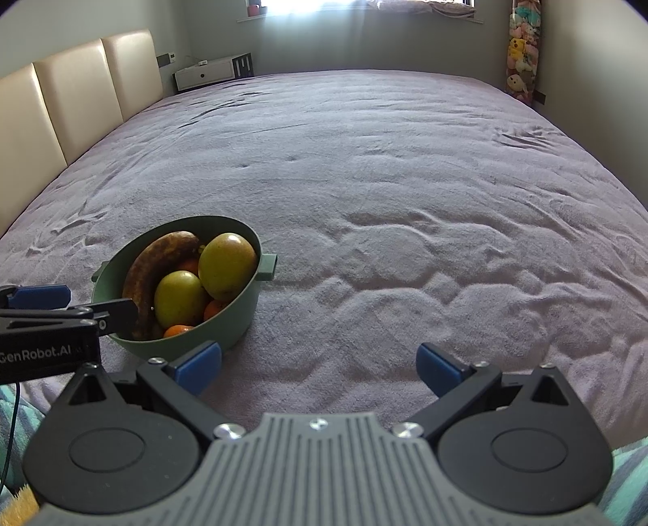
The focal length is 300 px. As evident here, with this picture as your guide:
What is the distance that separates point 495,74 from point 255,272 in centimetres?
263.1

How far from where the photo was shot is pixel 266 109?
0.906 metres

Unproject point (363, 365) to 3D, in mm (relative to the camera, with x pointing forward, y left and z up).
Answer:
(279, -41, -88)

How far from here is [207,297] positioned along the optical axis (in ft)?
1.039

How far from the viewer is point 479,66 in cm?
174.2

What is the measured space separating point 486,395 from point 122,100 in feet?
5.878

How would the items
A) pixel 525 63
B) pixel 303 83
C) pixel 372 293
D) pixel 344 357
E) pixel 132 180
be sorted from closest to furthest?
pixel 344 357 < pixel 372 293 < pixel 132 180 < pixel 303 83 < pixel 525 63

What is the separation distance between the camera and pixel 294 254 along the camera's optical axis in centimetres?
39.0

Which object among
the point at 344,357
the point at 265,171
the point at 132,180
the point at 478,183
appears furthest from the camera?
the point at 132,180

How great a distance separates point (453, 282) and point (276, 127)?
644 millimetres

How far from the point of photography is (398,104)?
2.767 ft

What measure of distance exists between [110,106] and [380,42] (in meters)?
1.860

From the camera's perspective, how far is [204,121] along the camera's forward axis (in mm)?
913

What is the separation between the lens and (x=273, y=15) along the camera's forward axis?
165.0 cm

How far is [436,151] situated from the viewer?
57.3cm

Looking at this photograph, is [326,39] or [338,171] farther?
[326,39]

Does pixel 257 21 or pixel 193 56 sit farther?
pixel 193 56

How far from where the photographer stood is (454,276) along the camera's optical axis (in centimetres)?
34.2

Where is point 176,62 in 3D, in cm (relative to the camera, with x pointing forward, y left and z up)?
(167.6, 107.3, 157.4)

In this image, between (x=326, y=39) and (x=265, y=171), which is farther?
(x=326, y=39)

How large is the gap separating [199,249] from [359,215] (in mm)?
229

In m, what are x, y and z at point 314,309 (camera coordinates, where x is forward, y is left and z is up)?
(0.330, 0.006, -0.041)

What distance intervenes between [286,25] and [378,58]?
744 millimetres
